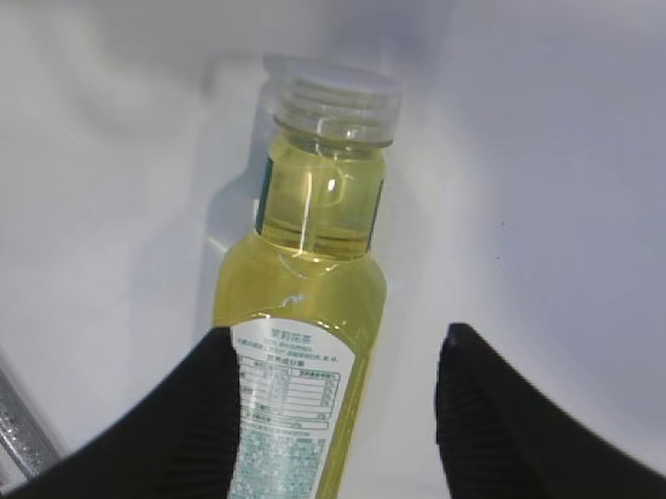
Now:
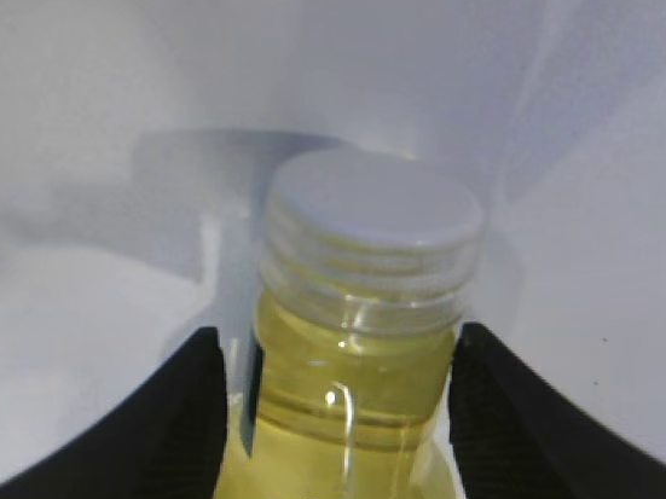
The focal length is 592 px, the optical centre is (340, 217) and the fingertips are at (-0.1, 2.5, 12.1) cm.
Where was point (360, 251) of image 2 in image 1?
[327, 91]
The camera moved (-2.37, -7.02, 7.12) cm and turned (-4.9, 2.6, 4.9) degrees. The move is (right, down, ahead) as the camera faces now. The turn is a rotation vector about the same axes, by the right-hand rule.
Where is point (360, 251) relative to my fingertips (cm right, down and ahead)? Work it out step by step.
Match in image 1: (327, 91)
Lens distortion: small
Without the rotation = (327, 91) rotated by (4.9, -2.6, -4.9) degrees = (286, 39)
Disparity in y = 39 - 251 = -212 px
Pixels from centre = 39 - 217 = -178 px
Depth = (focal length · move down - pixels from centre · move ahead) / disparity = (592 · (-7.02) - (-178) · 7.12) / (-212) = (-4155.84 - (-1267.36)) / (-212) = -2888.48 / (-212) = 13.6 cm
Right of the camera = (x - centre x) · depth / focal length = (360 - 340) · 13.6 / 592 = 0.5 cm
Down from the camera = (y - centre y) · depth / focal length = (251 - 217) · 13.6 / 592 = 0.8 cm
Offset = (right, down, depth) - fingertips = (0.5, 0.8, 13.6) - (-0.1, 2.5, 12.1) = (0.6, -1.7, 1.5) cm
Between the fingers? no
